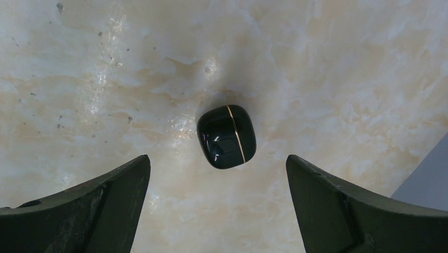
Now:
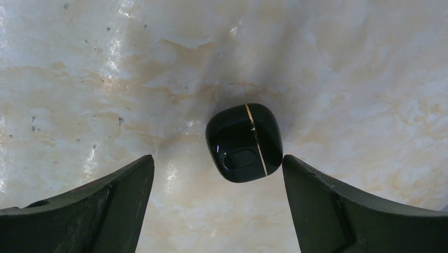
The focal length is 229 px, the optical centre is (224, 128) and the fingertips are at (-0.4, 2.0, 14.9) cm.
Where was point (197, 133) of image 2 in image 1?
[189, 129]
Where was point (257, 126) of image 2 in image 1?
[236, 121]
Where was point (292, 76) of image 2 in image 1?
[260, 85]
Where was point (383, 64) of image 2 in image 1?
[323, 77]
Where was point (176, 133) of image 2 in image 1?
[173, 130]
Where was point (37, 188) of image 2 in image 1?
[51, 181]
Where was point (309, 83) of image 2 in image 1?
[273, 91]
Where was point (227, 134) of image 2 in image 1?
[214, 126]
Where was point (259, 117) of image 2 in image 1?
[237, 113]
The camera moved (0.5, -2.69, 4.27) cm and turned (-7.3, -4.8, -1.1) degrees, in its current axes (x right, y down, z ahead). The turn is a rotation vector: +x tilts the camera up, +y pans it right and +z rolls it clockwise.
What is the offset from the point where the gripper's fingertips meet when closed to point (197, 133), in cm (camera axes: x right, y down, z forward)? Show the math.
Match in image 1: (189, 129)
Lens distortion: small
Without the rotation = (189, 129) rotated by (7.3, 4.8, 1.1) degrees = (209, 99)
Parallax in y = 99 - 133 = -34 px
Pixels from centre = 99 - 128 = -29 px
Depth = (focal length · move down - pixels from centre · move ahead) / parallax = (229 · (-2.69) - (-29) · 4.27) / (-34) = (-616.01 - (-123.83)) / (-34) = -492.18 / (-34) = 14.5 cm
Right of the camera = (x - centre x) · depth / focal length = (197 - 224) · 14.5 / 229 = -1.7 cm
Down from the camera = (y - centre y) · depth / focal length = (133 - 128) · 14.5 / 229 = 0.3 cm
From the fingertips = (right, down, depth) - fingertips = (-1.7, 0.3, 14.5) - (-0.4, 2.0, 14.9) = (-1.3, -1.7, -0.4) cm
Between the fingers? maybe
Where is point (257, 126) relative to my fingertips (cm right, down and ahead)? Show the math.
Match in image 1: (236, 121)
Lens distortion: small
Without the rotation = (236, 121) rotated by (7.3, 4.8, 1.1) degrees = (256, 92)
Parallax in y = 92 - 126 = -34 px
Pixels from centre = 92 - 128 = -36 px
Depth = (focal length · move down - pixels from centre · move ahead) / parallax = (229 · (-2.69) - (-36) · 4.27) / (-34) = (-616.01 - (-153.72)) / (-34) = -462.29 / (-34) = 13.6 cm
Right of the camera = (x - centre x) · depth / focal length = (257 - 224) · 13.6 / 229 = 2.0 cm
Down from the camera = (y - centre y) · depth / focal length = (126 - 128) · 13.6 / 229 = -0.1 cm
From the fingertips = (right, down, depth) - fingertips = (2.0, -0.1, 13.6) - (-0.4, 2.0, 14.9) = (2.4, -2.1, -1.3) cm
Between the fingers? no
